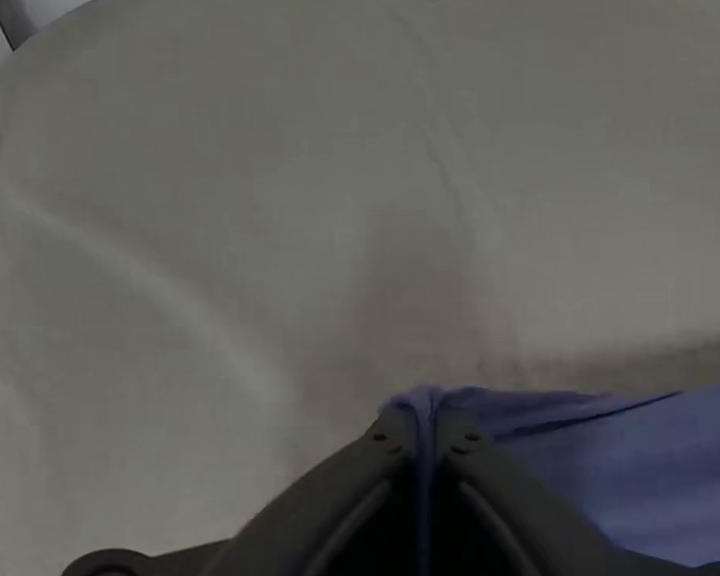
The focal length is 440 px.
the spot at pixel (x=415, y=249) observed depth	216mm
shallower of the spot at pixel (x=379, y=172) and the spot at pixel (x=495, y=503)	The spot at pixel (x=495, y=503)
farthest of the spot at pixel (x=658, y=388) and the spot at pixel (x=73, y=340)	The spot at pixel (x=73, y=340)
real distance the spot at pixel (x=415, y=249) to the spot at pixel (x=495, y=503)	156mm
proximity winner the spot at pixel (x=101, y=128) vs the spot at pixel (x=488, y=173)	The spot at pixel (x=488, y=173)
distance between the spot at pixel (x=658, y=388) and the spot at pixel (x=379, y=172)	187mm
